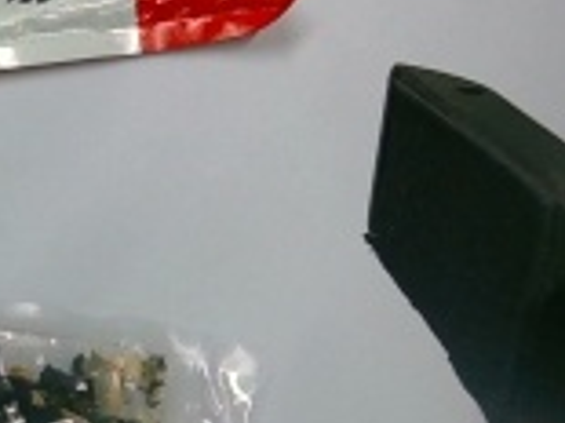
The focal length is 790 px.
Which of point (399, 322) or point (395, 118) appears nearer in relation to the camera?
point (395, 118)

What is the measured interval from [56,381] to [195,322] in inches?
1.99

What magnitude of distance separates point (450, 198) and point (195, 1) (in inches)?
8.36

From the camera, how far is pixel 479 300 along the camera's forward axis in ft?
0.308

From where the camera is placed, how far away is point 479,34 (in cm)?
34.6

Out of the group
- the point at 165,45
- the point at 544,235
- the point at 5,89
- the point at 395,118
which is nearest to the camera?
the point at 544,235

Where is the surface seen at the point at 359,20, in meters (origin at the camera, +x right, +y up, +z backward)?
(0.029, 0.078, -0.330)

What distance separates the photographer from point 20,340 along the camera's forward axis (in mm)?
215

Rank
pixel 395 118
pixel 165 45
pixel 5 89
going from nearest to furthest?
pixel 395 118 < pixel 5 89 < pixel 165 45

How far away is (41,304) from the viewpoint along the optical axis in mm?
230

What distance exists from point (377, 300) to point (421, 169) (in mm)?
172

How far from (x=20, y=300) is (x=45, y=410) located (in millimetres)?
40

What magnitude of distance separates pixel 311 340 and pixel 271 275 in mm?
24

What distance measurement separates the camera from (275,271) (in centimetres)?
26.3

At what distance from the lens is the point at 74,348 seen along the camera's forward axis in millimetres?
220

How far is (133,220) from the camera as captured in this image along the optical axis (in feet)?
0.834

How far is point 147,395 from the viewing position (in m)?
0.219

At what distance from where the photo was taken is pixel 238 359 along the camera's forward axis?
0.244m

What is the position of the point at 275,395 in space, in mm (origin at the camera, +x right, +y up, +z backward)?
(-4, -54, -243)

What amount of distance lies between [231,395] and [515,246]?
16.4 cm

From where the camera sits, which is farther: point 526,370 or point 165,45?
point 165,45

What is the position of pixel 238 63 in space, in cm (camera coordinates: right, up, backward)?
(-1.7, 5.6, -29.9)
